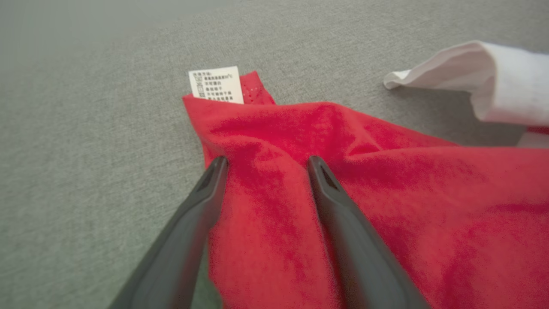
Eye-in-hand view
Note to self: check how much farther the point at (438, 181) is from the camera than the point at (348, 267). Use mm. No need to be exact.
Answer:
24 millimetres.
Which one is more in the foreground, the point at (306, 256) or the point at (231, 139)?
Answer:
The point at (306, 256).
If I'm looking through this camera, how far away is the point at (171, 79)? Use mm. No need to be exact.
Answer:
141 millimetres.
